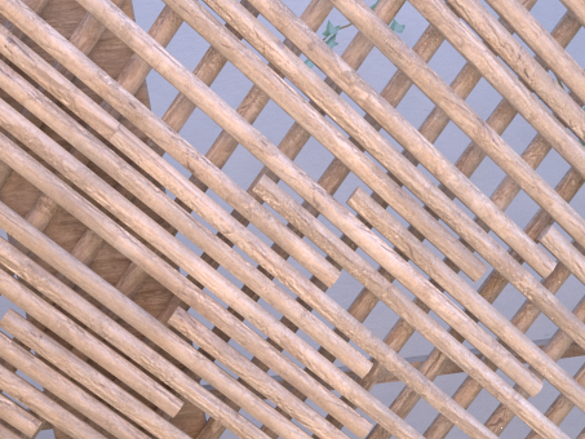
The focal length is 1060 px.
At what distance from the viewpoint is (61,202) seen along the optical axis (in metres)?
1.73

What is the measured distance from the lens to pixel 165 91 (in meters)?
3.26

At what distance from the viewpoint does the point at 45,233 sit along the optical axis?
1815 mm

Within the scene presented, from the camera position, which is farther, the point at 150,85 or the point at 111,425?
the point at 150,85

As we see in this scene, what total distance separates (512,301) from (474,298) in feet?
4.97

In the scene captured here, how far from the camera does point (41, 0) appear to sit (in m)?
1.79

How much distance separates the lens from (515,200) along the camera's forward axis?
3.26 meters

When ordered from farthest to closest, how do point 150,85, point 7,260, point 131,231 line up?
point 150,85 > point 131,231 > point 7,260

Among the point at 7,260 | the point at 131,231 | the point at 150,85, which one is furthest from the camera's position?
the point at 150,85

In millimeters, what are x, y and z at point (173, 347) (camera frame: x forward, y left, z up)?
(1746, 188, -195)

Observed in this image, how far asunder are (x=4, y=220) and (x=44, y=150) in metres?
0.11

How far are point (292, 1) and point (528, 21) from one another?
1.51 meters

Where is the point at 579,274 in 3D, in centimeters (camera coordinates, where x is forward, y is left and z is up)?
(182, -47, -8)

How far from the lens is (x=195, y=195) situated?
1749 mm

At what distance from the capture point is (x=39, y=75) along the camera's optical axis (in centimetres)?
173

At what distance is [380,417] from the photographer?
70.2 inches

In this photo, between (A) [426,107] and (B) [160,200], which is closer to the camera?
(B) [160,200]

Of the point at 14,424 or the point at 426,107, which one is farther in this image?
the point at 426,107

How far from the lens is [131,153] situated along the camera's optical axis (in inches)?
68.5

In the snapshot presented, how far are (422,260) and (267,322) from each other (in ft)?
0.88

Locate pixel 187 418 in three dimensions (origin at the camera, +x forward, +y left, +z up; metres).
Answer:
(1.84, 0.18, -0.32)

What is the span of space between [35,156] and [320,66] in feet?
1.48

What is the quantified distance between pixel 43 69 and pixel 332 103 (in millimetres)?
409
